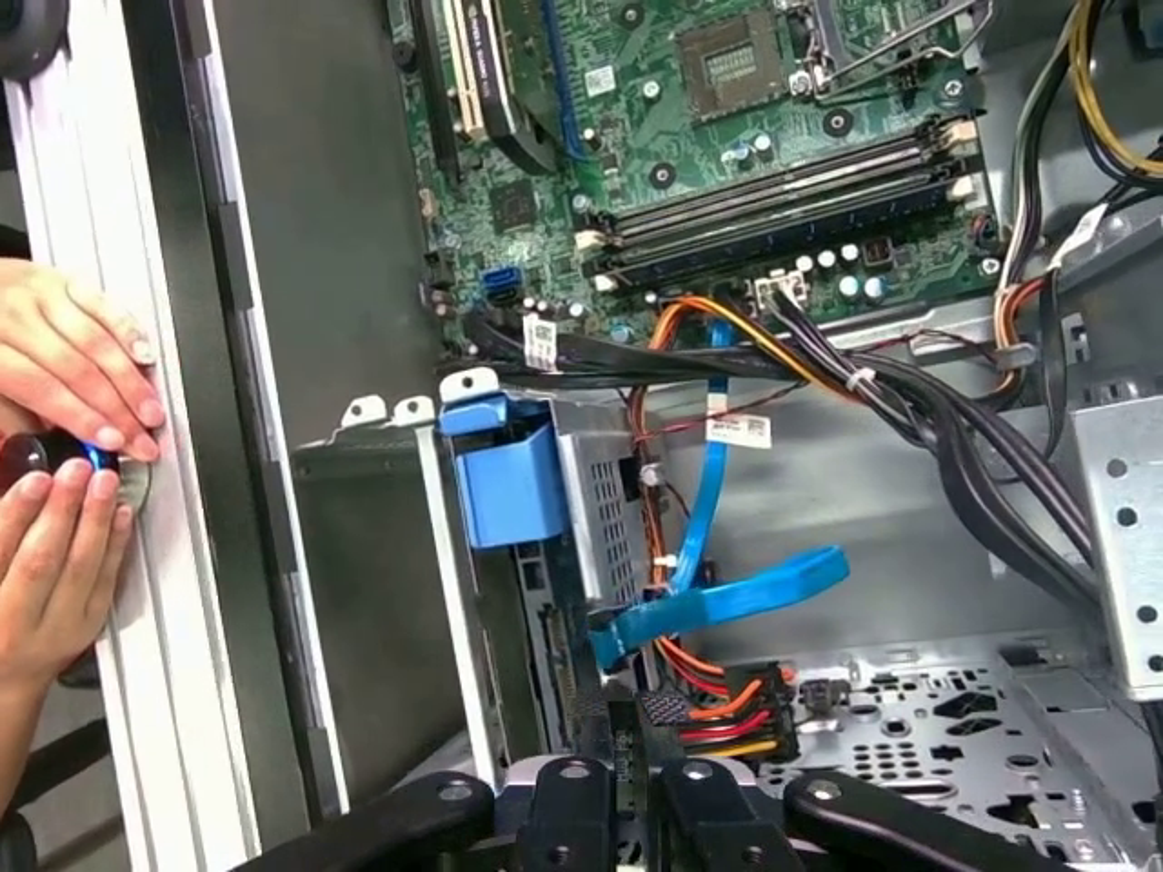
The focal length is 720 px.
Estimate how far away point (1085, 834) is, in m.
0.17
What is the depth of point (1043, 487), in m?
0.20
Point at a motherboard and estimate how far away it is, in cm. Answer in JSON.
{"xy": [624, 155], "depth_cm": 32.7}
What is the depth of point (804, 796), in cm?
10.1
